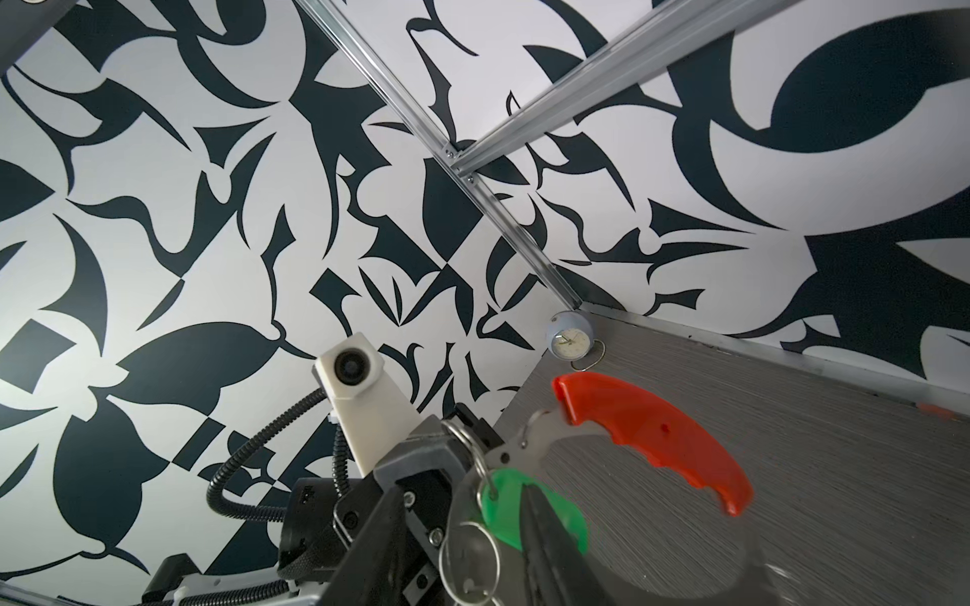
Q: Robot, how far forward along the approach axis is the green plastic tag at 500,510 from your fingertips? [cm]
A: 1.5 centimetres.
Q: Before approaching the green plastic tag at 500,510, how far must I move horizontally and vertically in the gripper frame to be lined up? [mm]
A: 14 millimetres right, then 26 millimetres down.
